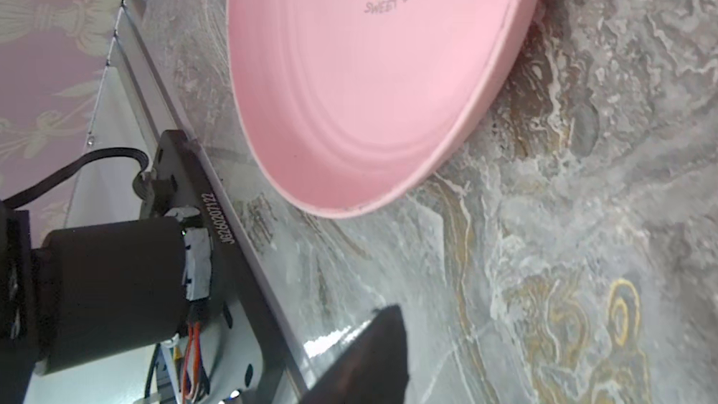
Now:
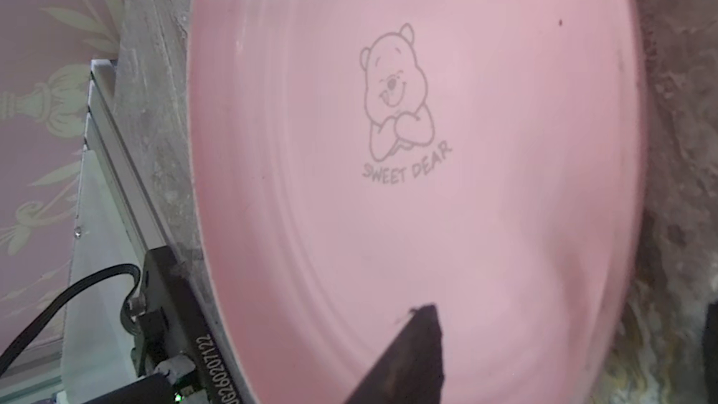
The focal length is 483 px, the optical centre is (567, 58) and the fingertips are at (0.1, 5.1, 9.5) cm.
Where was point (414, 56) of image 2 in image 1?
out of view
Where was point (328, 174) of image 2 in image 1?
[335, 18]
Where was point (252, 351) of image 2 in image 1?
[266, 152]
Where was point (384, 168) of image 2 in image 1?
[381, 2]
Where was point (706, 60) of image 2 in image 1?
out of view
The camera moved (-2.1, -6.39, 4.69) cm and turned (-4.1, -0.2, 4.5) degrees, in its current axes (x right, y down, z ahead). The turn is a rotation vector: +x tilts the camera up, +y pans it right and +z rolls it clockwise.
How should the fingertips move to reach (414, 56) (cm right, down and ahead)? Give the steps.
In image 1: out of view, so can't triangulate
Estimated depth ≈ 14.6 cm
Right of the camera = (x - centre x) × depth / focal length = (414 - 567) × 14.6 / 483 = -4.6 cm
Down from the camera = (y - centre y) × depth / focal length = (56 - 58) × 14.6 / 483 = -0.1 cm
Offset = (right, down, depth) - fingertips = (-4.6, -0.1, 14.6) - (0.1, 5.1, 9.5) = (-4.7, -5.2, 5.1) cm
Is that point where the fingertips would close? no
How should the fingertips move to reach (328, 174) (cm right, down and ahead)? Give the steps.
In image 1: (335, 18)
Lens distortion: small
With the camera's turn undone = (335, 18) rotated by (4.1, 0.2, -4.5) degrees = (332, 2)
Shift in y = 2 - 174 = -172 px
Pixels from centre = 2 - 58 = -56 px
Depth = (focal length × move down - pixels from centre × move ahead) / shift = (483 × (-6.39) - (-56) × 4.69) / (-172) = (-3086.37 - (-262.64)) / (-172) = -2823.73 / (-172) = 16.4 cm
Right of the camera ≈ -8.2 cm
Down from the camera ≈ 3.7 cm
Offset = (right, down, depth) - fingertips = (-8.2, 3.7, 16.4) - (0.1, 5.1, 9.5) = (-8.3, -1.4, 6.9) cm
Is that point where the fingertips would close? no
